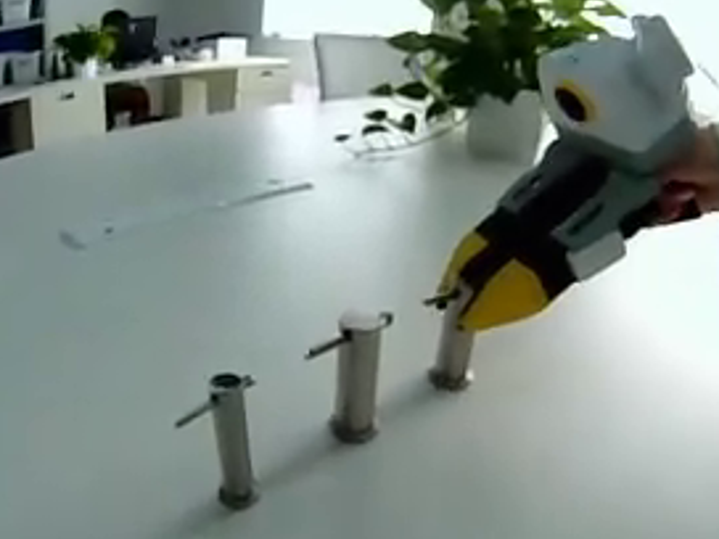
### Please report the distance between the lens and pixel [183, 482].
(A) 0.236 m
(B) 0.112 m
(A) 0.236 m

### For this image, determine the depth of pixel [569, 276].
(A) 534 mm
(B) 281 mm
(B) 281 mm

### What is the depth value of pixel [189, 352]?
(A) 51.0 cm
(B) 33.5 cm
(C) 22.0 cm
(B) 33.5 cm

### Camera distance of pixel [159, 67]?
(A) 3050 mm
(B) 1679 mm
(A) 3050 mm

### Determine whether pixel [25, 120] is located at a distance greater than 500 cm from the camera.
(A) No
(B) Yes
(A) No

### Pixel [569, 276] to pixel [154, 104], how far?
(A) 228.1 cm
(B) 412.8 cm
(B) 412.8 cm

